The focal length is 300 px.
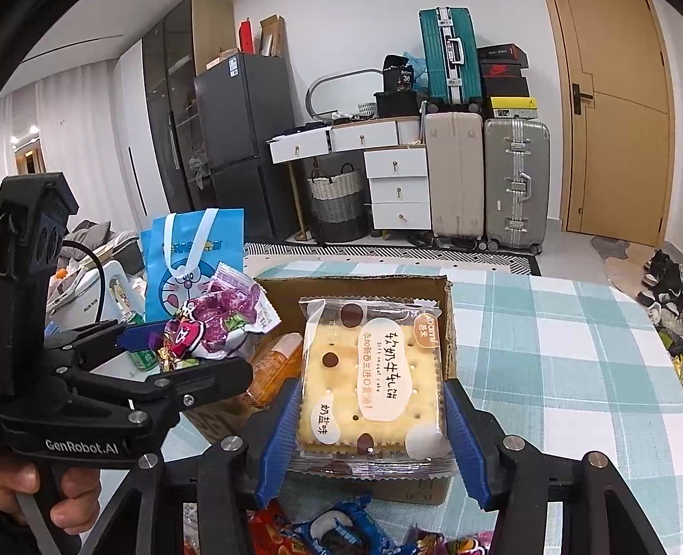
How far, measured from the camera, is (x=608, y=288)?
0.41m

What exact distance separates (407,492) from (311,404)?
0.460 ft

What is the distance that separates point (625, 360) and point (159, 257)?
938mm

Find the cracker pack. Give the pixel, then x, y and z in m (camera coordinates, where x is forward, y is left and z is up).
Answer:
(373,380), at (0.137, -0.015, -0.049)

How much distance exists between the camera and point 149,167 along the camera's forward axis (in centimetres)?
296.0

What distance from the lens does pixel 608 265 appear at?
1431 mm

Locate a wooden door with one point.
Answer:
[607, 101]

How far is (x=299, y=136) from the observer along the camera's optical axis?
2.02 metres

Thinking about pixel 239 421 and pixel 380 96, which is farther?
pixel 380 96

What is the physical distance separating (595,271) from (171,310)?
2145mm

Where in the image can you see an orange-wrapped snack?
(280,370)

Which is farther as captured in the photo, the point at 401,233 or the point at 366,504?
the point at 401,233

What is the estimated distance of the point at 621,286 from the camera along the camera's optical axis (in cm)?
121.9

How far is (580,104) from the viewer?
4.700ft

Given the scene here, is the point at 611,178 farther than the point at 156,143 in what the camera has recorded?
No

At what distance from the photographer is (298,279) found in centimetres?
34.6

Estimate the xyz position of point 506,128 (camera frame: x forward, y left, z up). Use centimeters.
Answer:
(142.3, -93.4, 91.6)

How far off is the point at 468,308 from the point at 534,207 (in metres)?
1.59

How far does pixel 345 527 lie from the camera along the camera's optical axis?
168mm

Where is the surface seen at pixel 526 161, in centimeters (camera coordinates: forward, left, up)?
(146.7, -108.3, 74.0)
